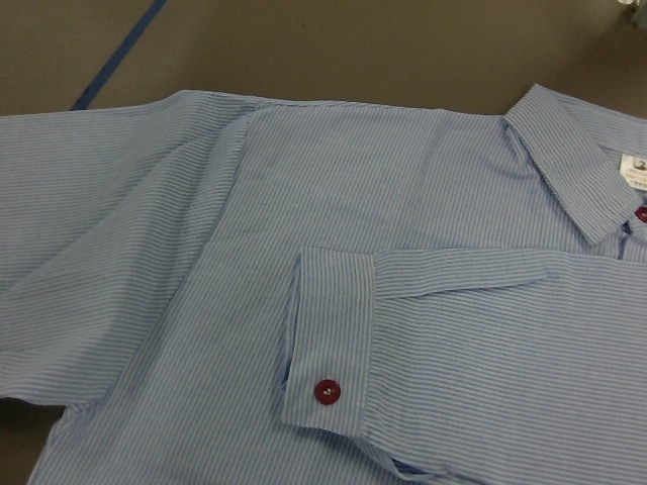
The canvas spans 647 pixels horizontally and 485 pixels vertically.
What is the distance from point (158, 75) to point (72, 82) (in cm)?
6.2

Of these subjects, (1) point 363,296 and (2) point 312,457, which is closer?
(2) point 312,457

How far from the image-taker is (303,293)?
269 mm

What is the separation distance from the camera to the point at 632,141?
0.32m

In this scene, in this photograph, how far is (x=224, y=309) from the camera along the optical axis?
0.27m

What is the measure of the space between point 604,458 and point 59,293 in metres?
0.30

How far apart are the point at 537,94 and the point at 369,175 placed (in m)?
0.14

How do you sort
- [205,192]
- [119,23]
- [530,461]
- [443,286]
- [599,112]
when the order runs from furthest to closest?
[119,23] > [599,112] > [205,192] > [443,286] > [530,461]

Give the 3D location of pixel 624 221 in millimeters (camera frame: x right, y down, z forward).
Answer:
(186, -12, 290)

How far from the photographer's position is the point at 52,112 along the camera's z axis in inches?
12.76

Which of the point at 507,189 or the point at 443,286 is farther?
the point at 507,189

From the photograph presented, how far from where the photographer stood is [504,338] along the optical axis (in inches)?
10.33

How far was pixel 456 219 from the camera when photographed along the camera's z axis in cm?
29.2

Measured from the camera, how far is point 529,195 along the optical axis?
299 millimetres

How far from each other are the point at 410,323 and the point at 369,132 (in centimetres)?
13.5

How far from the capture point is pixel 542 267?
0.917 ft

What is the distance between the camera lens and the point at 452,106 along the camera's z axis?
13.01 inches

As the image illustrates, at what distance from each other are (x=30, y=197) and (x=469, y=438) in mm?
296

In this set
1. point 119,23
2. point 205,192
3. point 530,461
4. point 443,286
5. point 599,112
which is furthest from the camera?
point 119,23

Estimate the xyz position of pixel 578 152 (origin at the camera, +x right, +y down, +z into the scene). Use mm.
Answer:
(169, -59, 311)

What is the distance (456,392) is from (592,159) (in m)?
0.18

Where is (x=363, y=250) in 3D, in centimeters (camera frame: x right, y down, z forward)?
(2.3, 0.5, 28.4)

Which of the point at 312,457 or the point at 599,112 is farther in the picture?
the point at 599,112
